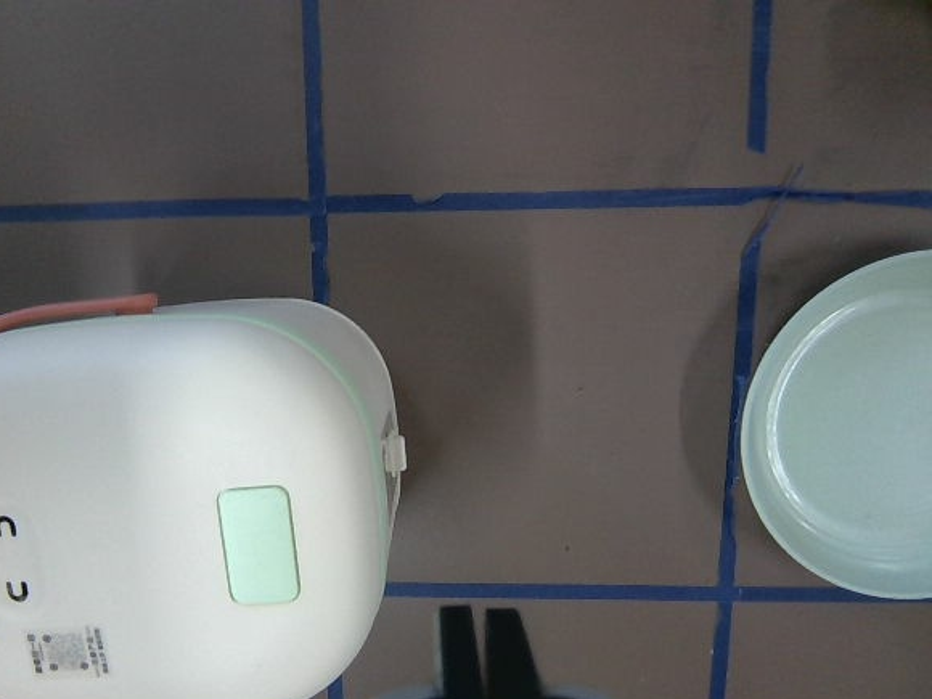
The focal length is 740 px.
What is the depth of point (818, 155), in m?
0.398
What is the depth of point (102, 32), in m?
0.399
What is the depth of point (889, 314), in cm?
40.7
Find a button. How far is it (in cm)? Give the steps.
Pixel: (254, 515)
Endpoints: (252, 489), (266, 603)
Size in the image = √((266 − 252)² + (603 − 489)²) = 115 px
Real size ≈ 4.2 cm
Distance from the camera = focal length × real size ÷ size in the image = 740 × 4.2 ÷ 115 = 27.0 cm
